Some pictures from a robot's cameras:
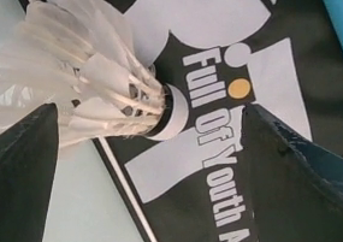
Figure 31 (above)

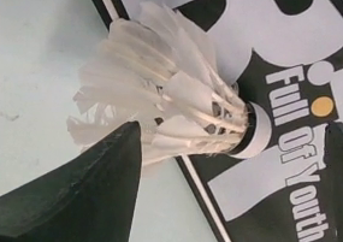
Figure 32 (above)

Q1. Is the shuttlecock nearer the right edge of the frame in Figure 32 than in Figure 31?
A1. yes

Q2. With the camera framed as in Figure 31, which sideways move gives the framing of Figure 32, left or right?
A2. left

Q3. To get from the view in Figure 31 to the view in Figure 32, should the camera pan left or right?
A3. left

